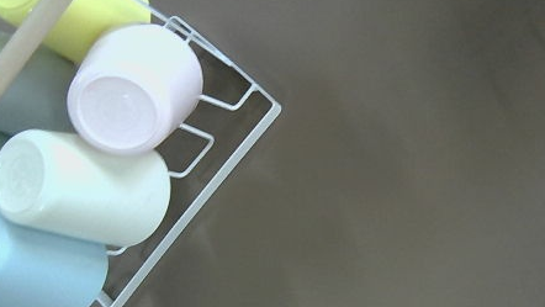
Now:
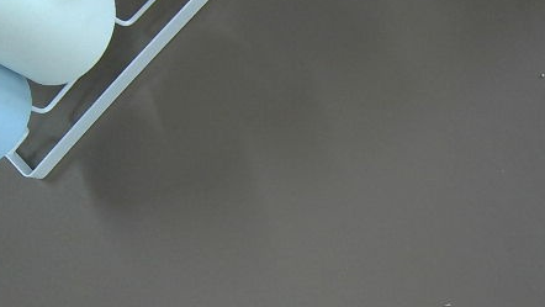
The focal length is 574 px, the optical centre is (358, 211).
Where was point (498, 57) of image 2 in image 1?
[505, 186]
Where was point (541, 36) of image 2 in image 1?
[544, 165]
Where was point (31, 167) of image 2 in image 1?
[112, 298]
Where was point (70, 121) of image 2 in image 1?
[141, 258]
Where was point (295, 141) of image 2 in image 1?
[329, 268]
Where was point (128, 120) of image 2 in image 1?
[189, 255]
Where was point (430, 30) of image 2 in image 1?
[442, 165]
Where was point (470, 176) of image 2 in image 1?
[487, 297]
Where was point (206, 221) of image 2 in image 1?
out of view
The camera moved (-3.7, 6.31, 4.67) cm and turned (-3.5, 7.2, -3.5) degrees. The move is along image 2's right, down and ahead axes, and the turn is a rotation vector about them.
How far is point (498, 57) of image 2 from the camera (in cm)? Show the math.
Same point in image 1: (505, 186)
Lens distortion: small
Without the rotation = (505, 186) rotated by (3.5, -7.2, 3.5) degrees = (433, 158)
Parallax in y = 158 − 57 = 101 px
Pixels from centre = 158 − 211 = -53 px
Depth = (focal length × move down − pixels from centre × move ahead) / parallax = (574 × 6.31 − (-53) × 4.67) / 101 = (3621.94 − (-247.51)) / 101 = 3869.45 / 101 = 38.3 cm
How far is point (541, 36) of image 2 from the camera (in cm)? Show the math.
Same point in image 1: (544, 165)
Lens distortion: small
Without the rotation = (544, 165) rotated by (3.5, -7.2, 3.5) degrees = (471, 141)
Parallax in y = 141 − 36 = 105 px
Pixels from centre = 141 − 211 = -70 px
Depth = (focal length × move down − pixels from centre × move ahead) / parallax = (574 × 6.31 − (-70) × 4.67) / 105 = (3621.94 − (-326.9)) / 105 = 3948.84 / 105 = 37.6 cm
